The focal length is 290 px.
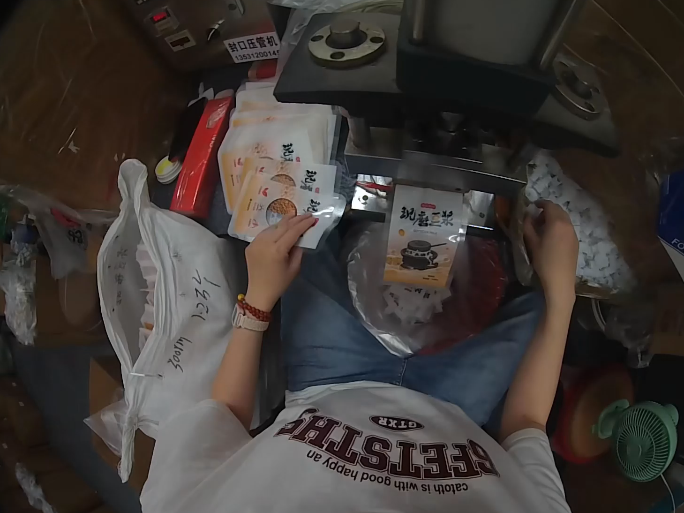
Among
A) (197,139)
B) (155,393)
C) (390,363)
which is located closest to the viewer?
(155,393)

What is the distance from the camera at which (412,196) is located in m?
0.37

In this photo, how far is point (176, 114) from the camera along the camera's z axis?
19.26 inches

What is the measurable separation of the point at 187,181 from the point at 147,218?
101 millimetres

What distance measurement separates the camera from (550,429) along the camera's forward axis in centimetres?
53.8

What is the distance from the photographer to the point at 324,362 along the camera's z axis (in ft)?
1.60

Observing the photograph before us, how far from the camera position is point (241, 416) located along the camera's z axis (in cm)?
36.8

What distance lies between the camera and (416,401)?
1.090 feet

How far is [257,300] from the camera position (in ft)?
1.26

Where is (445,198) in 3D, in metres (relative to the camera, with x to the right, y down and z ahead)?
(0.136, -0.078, 0.360)

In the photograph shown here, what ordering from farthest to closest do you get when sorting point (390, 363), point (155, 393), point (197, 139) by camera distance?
1. point (390, 363)
2. point (197, 139)
3. point (155, 393)

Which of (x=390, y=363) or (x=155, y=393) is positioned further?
(x=390, y=363)

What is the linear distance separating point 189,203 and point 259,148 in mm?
145

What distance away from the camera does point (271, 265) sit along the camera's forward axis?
371mm

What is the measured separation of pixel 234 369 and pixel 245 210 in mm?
240

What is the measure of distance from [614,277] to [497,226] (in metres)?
0.21

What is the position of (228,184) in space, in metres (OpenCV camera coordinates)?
(-0.186, -0.118, 0.437)

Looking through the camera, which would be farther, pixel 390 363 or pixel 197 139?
pixel 390 363

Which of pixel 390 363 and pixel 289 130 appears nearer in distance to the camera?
pixel 289 130

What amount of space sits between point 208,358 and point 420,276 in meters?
0.36

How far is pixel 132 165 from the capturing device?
1.128ft

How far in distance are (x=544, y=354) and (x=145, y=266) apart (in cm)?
62.8

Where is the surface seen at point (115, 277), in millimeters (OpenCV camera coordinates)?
(-445, 34, 433)
